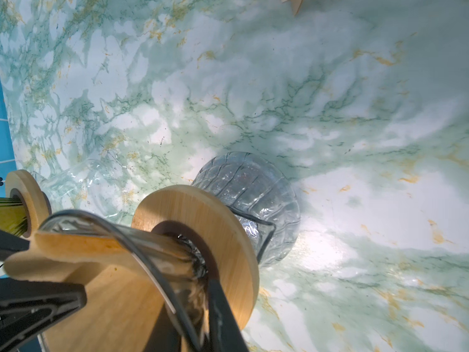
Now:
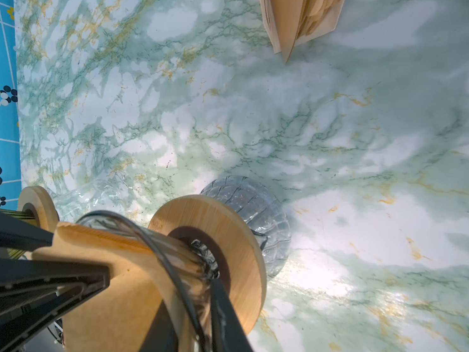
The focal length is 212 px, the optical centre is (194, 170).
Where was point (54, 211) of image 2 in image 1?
[42, 196]
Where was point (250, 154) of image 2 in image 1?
[252, 127]
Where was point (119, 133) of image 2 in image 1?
[107, 107]
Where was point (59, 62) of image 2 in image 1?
[36, 27]
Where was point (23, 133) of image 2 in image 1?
[10, 111]
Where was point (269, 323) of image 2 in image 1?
[270, 303]
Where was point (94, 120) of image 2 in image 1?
[80, 94]
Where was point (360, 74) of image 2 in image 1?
[389, 24]
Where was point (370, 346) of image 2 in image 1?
[376, 327]
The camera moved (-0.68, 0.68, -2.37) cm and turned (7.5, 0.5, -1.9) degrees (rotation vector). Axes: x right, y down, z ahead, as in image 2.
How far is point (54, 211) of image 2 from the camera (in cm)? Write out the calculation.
In image 1: (42, 196)
Lens distortion: small
With the camera's turn undone = (42, 196) rotated by (-7.5, -0.5, 1.9) degrees = (34, 220)
Shift in x = 34 - 54 = -20 px
Pixels from centre = 34 - 194 = -160 px
Depth = (focal length * move right - pixels from centre * move ahead) / shift = (212 * (-0.68) - (-160) * (-2.37)) / (-20) = (-144.16 - 379.2) / (-20) = -523.36 / (-20) = 26.2 cm
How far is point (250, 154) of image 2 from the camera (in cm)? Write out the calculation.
In image 1: (252, 127)
Lens distortion: small
With the camera's turn undone = (252, 127) rotated by (-7.5, -0.5, 1.9) degrees = (250, 157)
Shift in y = 157 - 154 = 3 px, too small to triangulate
Depth ≈ 23.4 cm
